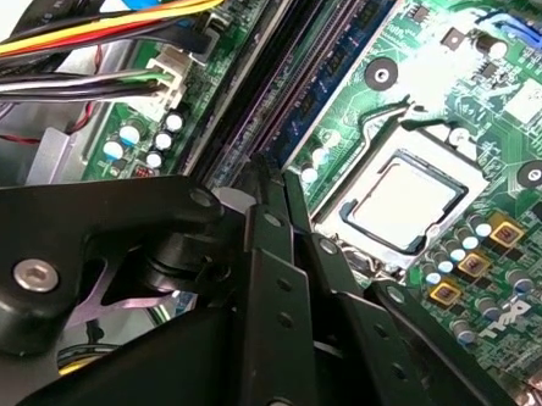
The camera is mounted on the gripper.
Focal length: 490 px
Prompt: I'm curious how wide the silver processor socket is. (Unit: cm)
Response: ~6.2 centimetres

